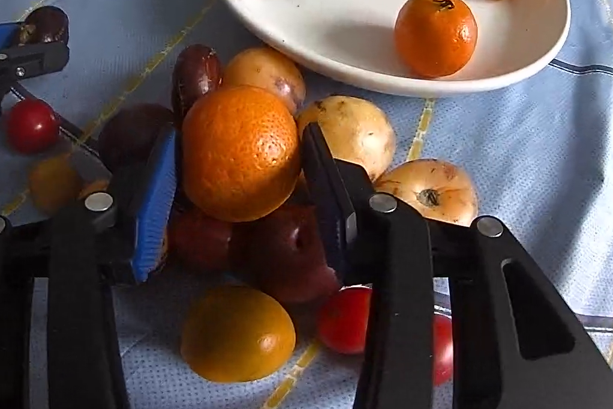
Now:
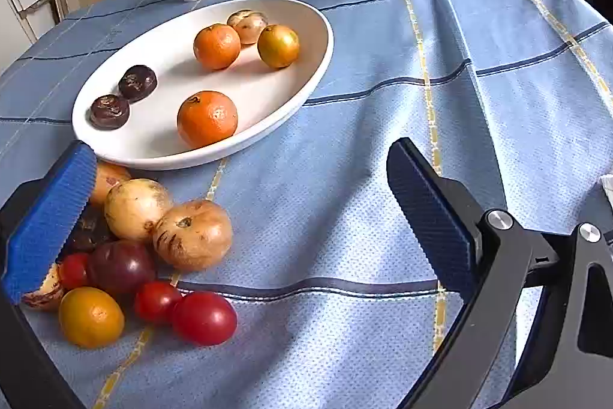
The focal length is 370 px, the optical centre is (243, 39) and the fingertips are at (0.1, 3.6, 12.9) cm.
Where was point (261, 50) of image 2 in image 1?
out of view
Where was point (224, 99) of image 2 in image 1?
[473, 19]
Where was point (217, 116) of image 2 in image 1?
[464, 37]
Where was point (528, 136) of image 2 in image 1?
out of view
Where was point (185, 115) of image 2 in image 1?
[426, 20]
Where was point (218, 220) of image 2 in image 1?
[473, 203]
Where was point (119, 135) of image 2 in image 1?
[277, 7]
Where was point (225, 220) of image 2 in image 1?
[475, 198]
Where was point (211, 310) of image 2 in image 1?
[445, 345]
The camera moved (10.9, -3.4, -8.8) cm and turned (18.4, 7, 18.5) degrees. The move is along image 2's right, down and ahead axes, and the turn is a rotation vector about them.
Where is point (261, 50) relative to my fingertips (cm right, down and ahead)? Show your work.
In image 1: out of view, so can't triangulate
Depth by eye ≈ 32.9 cm
Right of the camera = (x - centre x) × depth / focal length = (261 - 243) × 32.9 / 370 = 1.6 cm
Down from the camera = (y - centre y) × depth / focal length = (50 - 39) × 32.9 / 370 = 1.0 cm
From the fingertips = (right, down, depth) - fingertips = (1.6, 1.0, 32.9) - (0.1, 3.6, 12.9) = (1.5, -2.6, 20.0) cm
Between the fingers? no
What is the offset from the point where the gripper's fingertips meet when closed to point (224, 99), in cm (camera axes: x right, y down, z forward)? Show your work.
In image 1: (473, 19)
Lens distortion: too large to triangulate
Depth by eye ≈ 26.4 cm
Right of the camera = (x - centre x) × depth / focal length = (224 - 243) × 26.4 / 370 = -1.4 cm
Down from the camera = (y - centre y) × depth / focal length = (99 - 39) × 26.4 / 370 = 4.3 cm
From the fingertips = (right, down, depth) - fingertips = (-1.4, 4.3, 26.4) - (0.1, 3.6, 12.9) = (-1.5, 0.7, 13.5) cm
Between the fingers? no
